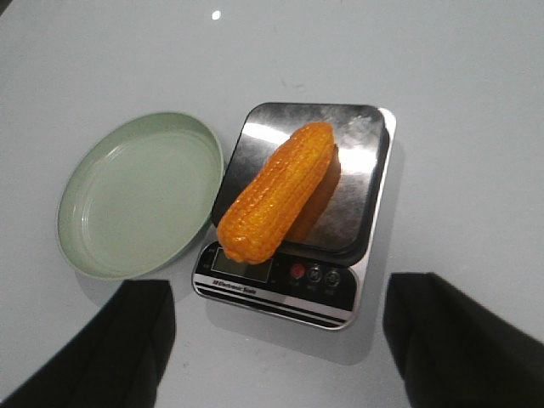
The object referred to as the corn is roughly 13.4 cm long.
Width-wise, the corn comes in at 4.4 cm.
